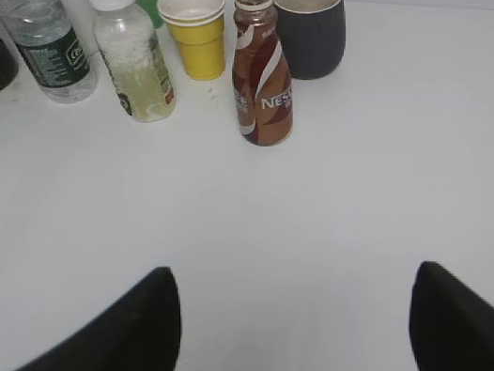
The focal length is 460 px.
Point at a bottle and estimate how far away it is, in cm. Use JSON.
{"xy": [261, 76], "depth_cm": 39.0}
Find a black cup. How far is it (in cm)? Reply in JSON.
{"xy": [312, 34], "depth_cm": 48.1}
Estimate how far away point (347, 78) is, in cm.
52.7
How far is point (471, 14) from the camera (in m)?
0.598
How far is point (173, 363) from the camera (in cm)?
11.3
